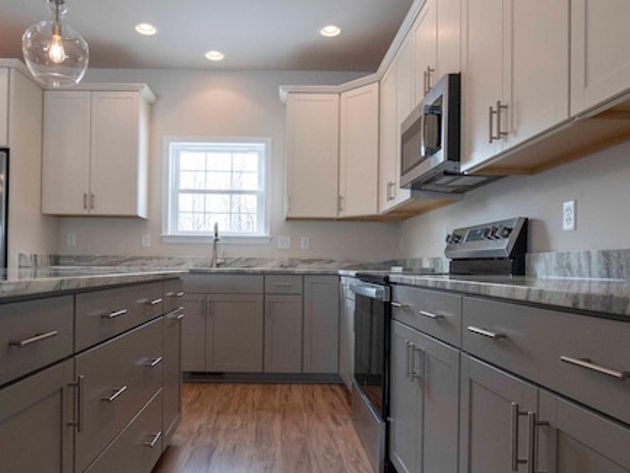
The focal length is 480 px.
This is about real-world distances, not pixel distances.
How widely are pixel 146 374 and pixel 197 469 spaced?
596 millimetres

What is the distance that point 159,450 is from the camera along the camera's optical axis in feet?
6.74

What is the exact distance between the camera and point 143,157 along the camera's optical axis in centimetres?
420

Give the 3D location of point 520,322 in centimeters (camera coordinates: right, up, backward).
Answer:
(44, -19, -106)

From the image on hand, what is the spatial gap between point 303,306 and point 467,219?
59.6 inches

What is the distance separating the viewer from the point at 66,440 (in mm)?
1104

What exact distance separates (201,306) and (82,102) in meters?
2.00

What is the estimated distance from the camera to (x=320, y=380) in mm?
3845

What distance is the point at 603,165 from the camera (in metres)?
1.76

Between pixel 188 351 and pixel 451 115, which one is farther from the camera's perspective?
pixel 188 351

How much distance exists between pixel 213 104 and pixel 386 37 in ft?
5.35

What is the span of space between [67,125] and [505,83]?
354 cm

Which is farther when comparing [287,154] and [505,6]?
[287,154]

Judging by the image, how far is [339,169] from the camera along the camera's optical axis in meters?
4.13

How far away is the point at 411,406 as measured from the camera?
71.1 inches

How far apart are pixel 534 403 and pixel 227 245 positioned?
12.0 ft

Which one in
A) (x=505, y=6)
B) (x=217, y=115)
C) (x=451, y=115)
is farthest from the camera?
(x=217, y=115)

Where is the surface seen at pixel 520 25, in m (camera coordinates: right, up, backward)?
(0.69, 0.71, -1.73)

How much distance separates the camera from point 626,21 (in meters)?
1.23

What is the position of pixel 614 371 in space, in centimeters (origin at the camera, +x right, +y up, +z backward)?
(46, -21, -76)

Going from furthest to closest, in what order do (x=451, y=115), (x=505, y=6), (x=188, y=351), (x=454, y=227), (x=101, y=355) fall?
(x=188, y=351), (x=454, y=227), (x=451, y=115), (x=505, y=6), (x=101, y=355)

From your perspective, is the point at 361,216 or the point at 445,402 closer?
the point at 445,402

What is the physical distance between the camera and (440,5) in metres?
2.50
